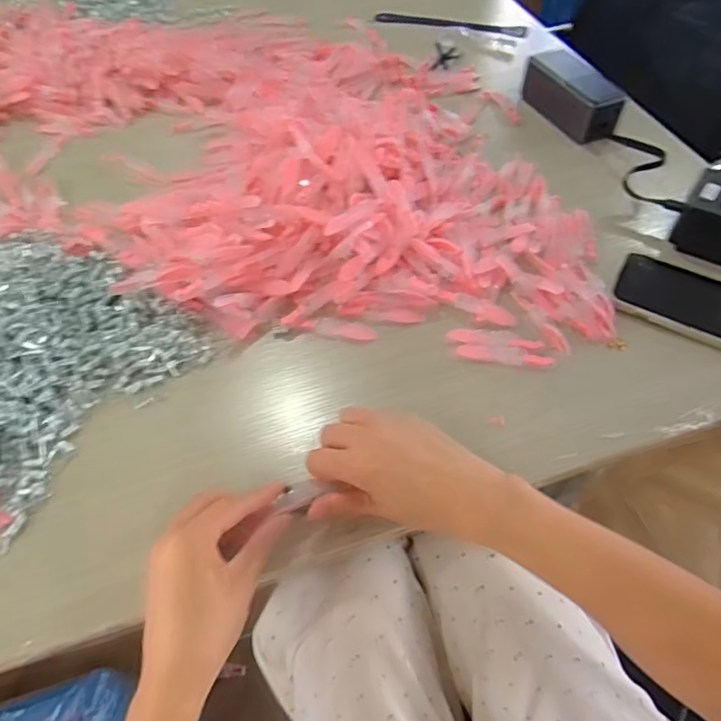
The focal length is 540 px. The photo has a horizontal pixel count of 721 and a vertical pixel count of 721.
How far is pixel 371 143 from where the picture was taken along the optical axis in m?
0.535

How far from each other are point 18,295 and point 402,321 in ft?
1.063

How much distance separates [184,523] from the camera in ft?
1.045

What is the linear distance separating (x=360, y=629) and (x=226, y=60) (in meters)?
0.654

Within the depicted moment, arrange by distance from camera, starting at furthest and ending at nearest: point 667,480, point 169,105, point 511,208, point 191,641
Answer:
point 667,480
point 169,105
point 511,208
point 191,641

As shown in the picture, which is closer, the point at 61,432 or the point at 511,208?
the point at 61,432

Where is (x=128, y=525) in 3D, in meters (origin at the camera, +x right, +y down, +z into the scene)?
(-0.166, 0.117, 0.388)

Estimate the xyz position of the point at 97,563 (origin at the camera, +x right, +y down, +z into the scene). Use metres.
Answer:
(-0.180, 0.139, 0.371)

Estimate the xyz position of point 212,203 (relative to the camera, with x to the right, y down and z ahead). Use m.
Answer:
(-0.139, -0.147, 0.510)

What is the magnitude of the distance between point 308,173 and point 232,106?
205mm

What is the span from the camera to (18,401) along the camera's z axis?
1.369 feet

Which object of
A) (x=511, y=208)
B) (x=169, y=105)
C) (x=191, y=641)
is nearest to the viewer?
(x=191, y=641)

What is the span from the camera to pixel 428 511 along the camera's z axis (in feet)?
1.107

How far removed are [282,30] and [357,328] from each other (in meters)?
0.534

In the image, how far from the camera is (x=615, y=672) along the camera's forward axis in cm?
40.5

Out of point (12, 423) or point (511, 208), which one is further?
point (511, 208)

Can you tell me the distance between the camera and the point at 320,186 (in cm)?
51.8

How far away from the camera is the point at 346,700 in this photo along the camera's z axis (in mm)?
373

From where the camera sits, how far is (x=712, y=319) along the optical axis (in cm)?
46.6

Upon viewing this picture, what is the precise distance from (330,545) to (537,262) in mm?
305

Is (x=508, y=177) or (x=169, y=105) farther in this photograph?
(x=169, y=105)

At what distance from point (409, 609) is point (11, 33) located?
0.930 meters

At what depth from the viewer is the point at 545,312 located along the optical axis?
0.462m
